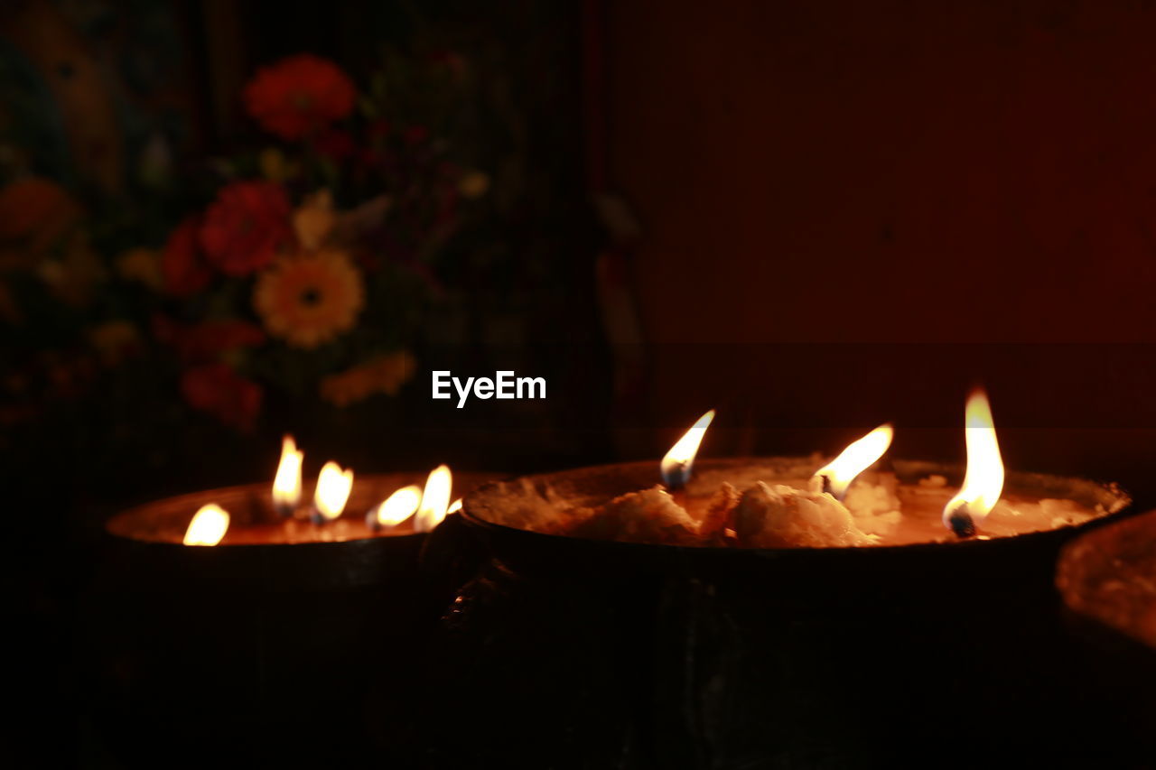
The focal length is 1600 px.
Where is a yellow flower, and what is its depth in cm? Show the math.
Location: (310, 297)
Edges: (256, 311), (362, 283)
Size in pixels = √((362 - 256)² + (311 - 283)²) = 110 px
Real size ≈ 8.0 cm
Depth = focal length · real size / size in pixels = 1600 · 8.0 / 110 = 116.4 cm
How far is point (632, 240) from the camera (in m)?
1.16
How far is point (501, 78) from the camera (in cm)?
126.9
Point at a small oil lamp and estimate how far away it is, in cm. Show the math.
Location: (809, 597)
Edges: (467, 601), (1055, 616)
Size in pixels = √((1055 - 467)² + (616 - 601)²) = 588 px
Real size ≈ 25.0 cm
Depth = focal length · real size / size in pixels = 1600 · 25.0 / 588 = 68.0 cm
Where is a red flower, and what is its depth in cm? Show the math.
Location: (300, 96)
Edges: (246, 103), (354, 89)
Size in pixels = √((354 - 246)² + (103 - 89)²) = 109 px
Real size ≈ 8.3 cm
Depth = focal length · real size / size in pixels = 1600 · 8.3 / 109 = 121.8 cm
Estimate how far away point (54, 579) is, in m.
1.09
